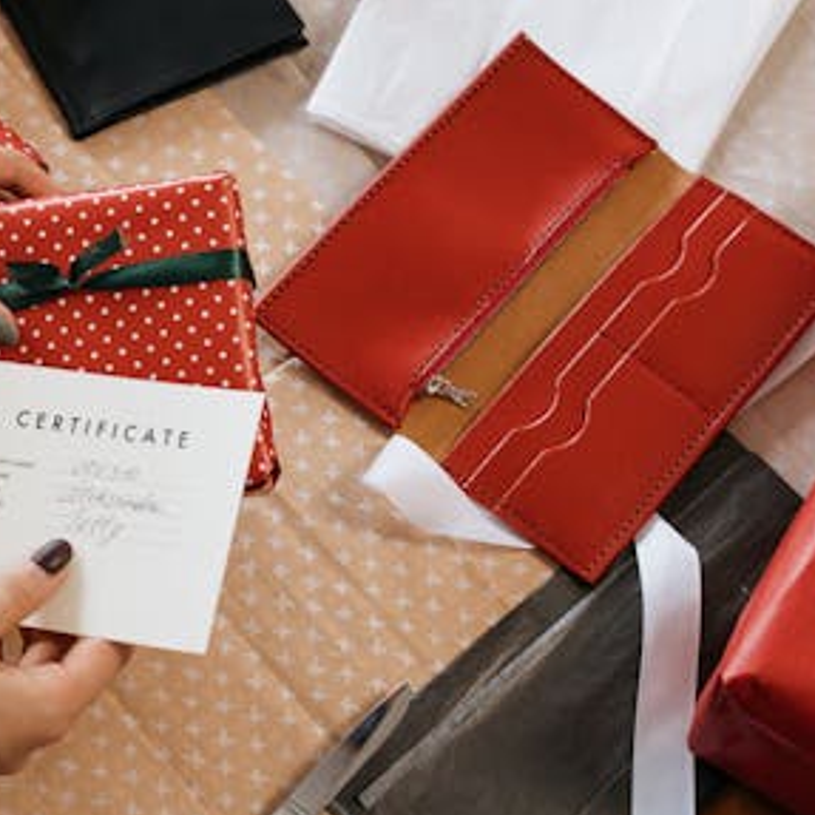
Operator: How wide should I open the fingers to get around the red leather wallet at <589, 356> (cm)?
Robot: 18.1 cm.
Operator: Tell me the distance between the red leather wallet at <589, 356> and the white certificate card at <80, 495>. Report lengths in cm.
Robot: 21.7 cm.
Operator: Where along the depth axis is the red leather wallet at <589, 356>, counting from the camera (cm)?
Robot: 101.0 cm.
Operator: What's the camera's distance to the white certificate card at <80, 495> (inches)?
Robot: 36.8 in.
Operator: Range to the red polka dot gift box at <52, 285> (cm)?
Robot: 96.1 cm.
